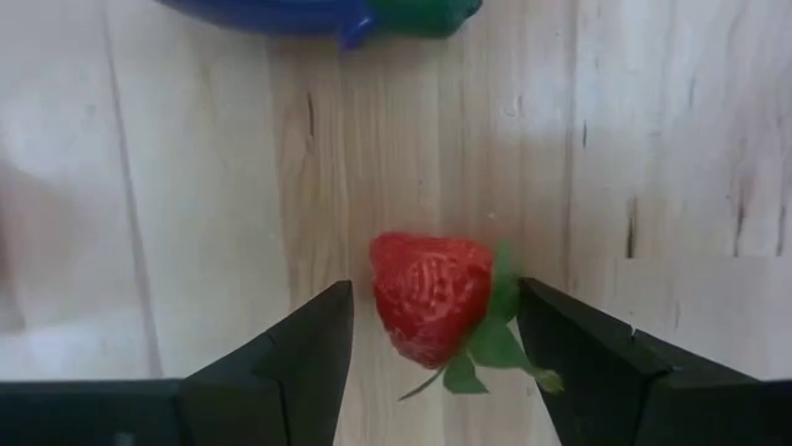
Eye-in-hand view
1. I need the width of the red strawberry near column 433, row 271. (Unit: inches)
1.0 inches
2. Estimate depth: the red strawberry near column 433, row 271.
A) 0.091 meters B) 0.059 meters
A
